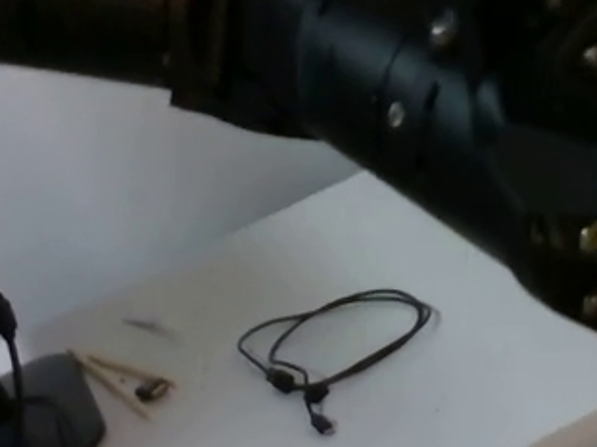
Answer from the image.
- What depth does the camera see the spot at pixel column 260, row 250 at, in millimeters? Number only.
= 1114
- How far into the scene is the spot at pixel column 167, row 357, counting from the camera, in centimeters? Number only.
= 98.9
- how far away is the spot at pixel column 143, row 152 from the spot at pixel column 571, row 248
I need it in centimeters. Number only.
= 129.8
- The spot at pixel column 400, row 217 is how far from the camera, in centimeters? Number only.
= 105.8
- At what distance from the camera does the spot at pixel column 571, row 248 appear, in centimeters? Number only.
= 23.4
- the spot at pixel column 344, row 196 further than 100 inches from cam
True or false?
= false
